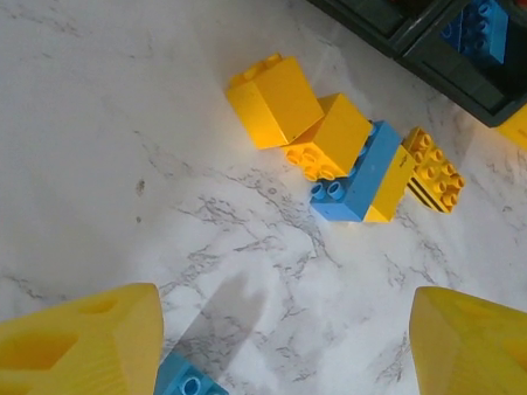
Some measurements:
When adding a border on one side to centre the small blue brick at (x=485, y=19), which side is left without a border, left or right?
left
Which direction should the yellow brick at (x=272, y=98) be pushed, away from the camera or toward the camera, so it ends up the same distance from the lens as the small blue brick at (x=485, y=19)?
away from the camera
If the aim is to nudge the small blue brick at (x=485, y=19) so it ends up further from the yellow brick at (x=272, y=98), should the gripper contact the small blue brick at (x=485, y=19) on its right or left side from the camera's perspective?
left
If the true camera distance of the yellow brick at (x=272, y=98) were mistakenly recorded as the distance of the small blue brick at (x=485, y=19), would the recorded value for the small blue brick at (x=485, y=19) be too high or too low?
too low
